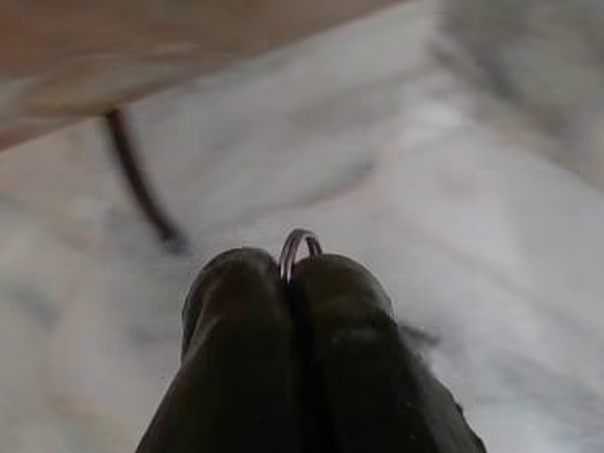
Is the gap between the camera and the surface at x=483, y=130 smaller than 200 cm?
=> yep
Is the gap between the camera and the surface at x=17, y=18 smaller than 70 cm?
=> yep
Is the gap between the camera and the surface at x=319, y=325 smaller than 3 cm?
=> nope
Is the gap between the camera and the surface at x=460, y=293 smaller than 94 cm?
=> yep
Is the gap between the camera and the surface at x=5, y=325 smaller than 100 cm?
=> yep
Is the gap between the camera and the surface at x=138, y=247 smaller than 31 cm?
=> nope
